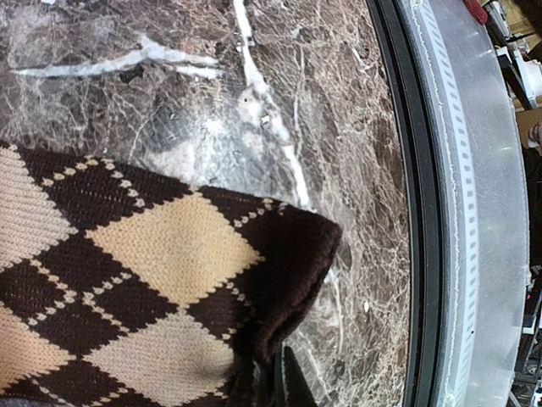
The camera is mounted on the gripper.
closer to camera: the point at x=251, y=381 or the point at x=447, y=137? the point at x=251, y=381
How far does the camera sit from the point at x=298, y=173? 11.3 centimeters
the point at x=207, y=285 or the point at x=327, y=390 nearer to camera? the point at x=207, y=285
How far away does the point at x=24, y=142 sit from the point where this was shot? 6.3 centimeters
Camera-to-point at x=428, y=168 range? 17.1 centimeters
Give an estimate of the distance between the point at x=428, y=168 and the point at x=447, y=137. 4.4 centimeters
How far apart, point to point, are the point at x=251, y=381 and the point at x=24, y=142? 9.3 centimeters
